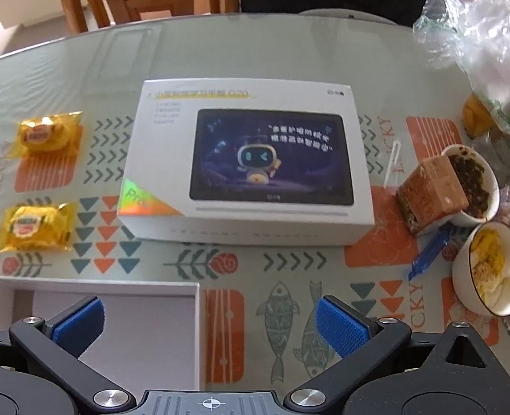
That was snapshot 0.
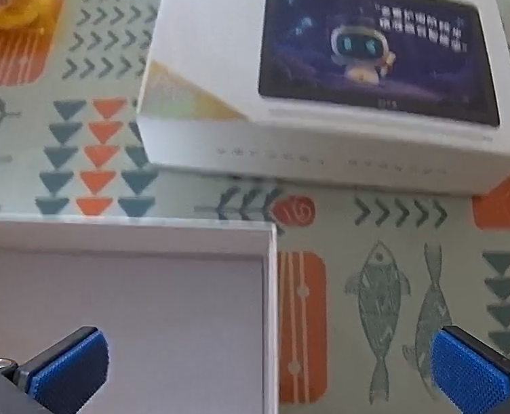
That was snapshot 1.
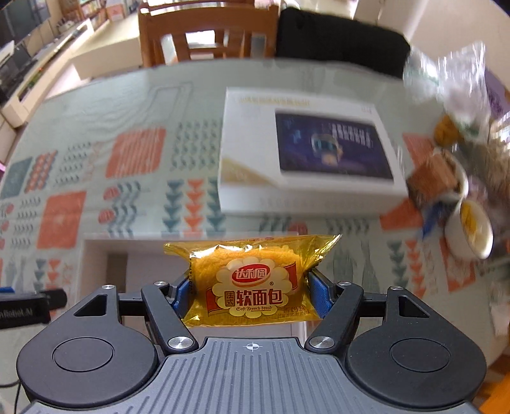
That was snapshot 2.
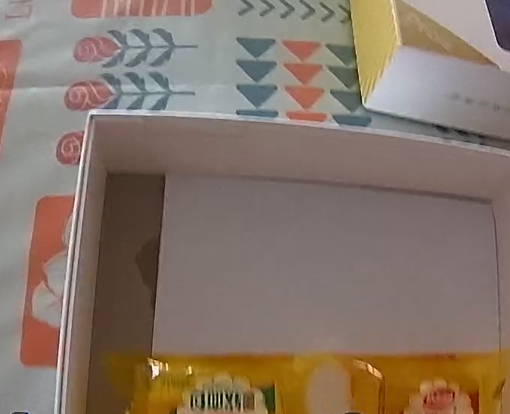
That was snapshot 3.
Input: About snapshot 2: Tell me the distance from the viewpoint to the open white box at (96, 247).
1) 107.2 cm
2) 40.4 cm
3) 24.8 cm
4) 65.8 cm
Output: 3)
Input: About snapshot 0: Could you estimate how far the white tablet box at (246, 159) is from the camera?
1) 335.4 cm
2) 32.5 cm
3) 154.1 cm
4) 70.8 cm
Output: 2)
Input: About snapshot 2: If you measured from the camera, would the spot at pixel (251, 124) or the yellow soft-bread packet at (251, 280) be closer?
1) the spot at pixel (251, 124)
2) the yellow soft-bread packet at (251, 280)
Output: 2)
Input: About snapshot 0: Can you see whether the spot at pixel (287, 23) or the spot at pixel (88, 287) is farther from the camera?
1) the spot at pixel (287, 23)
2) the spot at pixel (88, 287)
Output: 1)
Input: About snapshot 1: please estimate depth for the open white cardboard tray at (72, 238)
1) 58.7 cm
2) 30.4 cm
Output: 2)
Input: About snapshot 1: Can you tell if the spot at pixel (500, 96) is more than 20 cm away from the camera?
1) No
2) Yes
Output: 2)
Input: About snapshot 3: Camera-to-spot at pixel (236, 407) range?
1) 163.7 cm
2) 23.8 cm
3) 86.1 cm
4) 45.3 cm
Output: 2)
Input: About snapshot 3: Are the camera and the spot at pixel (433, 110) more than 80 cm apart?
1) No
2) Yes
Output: 1)
